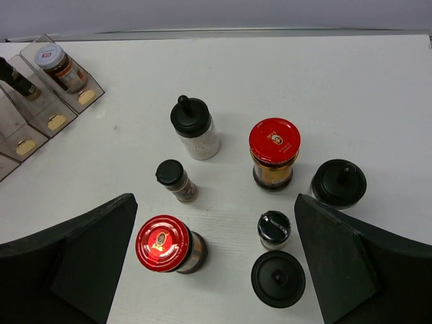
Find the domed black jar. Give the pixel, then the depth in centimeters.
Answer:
[338,181], 32.5 centimeters

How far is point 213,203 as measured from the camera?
460 millimetres

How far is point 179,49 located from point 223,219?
418 millimetres

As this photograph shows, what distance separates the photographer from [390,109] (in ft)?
1.56

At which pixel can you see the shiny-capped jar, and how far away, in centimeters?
[274,229], 32.3 centimeters

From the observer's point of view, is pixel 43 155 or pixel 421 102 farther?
pixel 43 155

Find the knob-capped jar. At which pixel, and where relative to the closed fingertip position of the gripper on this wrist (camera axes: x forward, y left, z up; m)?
(192, 125), offset (0.256, 0.032, 0.075)

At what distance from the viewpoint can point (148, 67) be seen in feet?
2.03

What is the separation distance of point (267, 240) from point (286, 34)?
49.3 cm

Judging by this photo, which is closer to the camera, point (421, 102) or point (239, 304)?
point (239, 304)

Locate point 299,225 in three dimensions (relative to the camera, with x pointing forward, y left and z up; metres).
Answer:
(0.140, -0.045, -0.034)

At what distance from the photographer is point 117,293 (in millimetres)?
425

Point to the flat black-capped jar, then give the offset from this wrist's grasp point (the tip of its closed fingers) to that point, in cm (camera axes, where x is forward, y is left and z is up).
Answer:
[278, 278], offset (11.9, -6.6, -9.8)

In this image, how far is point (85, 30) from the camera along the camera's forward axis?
73.5cm

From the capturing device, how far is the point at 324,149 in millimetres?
464

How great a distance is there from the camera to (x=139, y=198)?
48.7 centimetres

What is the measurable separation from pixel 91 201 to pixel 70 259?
0.46 metres

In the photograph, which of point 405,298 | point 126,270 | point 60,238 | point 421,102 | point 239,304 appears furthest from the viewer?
point 421,102

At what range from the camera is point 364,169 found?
17.28 inches

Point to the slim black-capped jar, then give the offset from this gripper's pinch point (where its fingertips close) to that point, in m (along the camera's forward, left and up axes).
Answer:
[175,179], offset (0.227, 0.053, -0.005)

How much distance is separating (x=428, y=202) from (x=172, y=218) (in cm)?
38.6

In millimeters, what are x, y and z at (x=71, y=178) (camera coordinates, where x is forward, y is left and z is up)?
(532, 287, -34)
